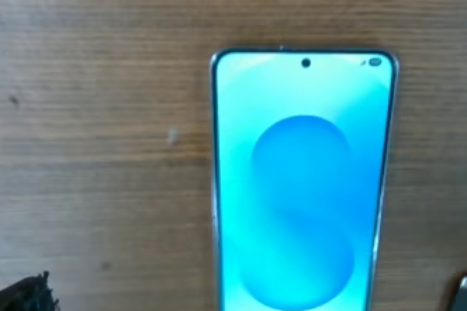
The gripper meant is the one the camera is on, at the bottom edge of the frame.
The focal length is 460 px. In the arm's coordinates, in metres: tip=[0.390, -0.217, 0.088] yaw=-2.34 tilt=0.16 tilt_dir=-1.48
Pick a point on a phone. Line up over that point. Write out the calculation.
Phone: at (301, 100)
Spot straight below the gripper: (250, 152)
Offset right in the image ≈ 0.020 m
Offset up in the image ≈ 0.021 m
Image right, in the arm's axes = (cos(yaw), sin(yaw)) = (cos(-2.34), sin(-2.34)) = (-0.696, -0.718)
Image up, in the arm's axes = (-sin(yaw), cos(yaw)) = (0.718, -0.696)
Move = offset right × image right + offset up × image up = 0.020 × (-0.696, -0.718) + 0.021 × (0.718, -0.696) = (0.001, -0.029) m
New position = tip + move = (0.390, -0.217) + (0.001, -0.029) = (0.391, -0.246) m
Length of the move = √(0.001² + (-0.029)²) = 0.029 m
Lined up to begin with (within 0.02 m)? 0.029 ≥ 0.02, so no
